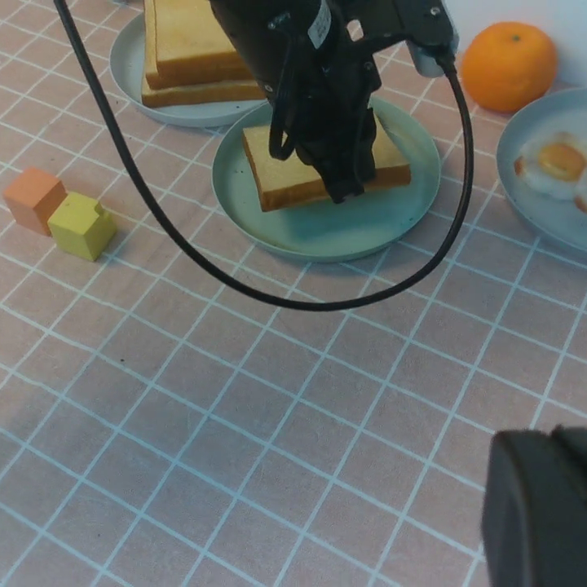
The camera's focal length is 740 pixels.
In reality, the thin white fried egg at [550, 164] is 2.1 inches wide.
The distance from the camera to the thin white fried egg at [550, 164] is 24.1 inches.
